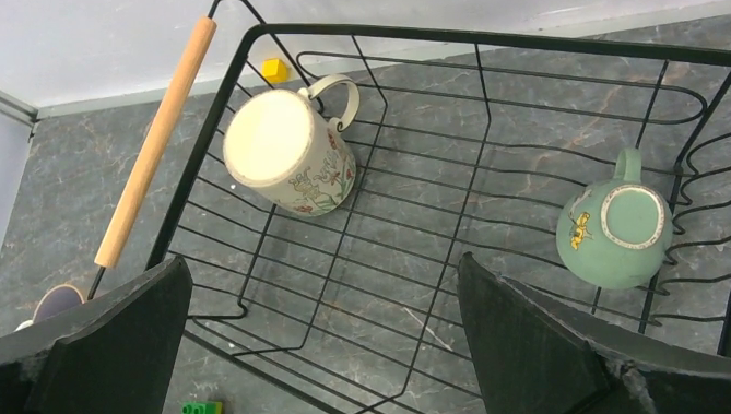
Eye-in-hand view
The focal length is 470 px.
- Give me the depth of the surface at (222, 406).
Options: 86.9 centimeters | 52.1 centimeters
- 52.1 centimeters
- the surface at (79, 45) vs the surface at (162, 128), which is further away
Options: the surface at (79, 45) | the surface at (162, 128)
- the surface at (79, 45)
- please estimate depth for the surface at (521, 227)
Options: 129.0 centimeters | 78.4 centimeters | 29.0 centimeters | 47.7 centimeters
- 47.7 centimeters
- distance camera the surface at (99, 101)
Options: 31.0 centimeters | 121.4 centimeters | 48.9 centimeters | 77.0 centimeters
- 77.0 centimeters
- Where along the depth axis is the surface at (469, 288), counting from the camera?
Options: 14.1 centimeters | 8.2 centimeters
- 14.1 centimeters
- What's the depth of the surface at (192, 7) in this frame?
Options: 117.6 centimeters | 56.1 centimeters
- 56.1 centimeters
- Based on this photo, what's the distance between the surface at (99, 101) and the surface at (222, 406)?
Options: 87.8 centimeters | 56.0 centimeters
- 56.0 centimeters
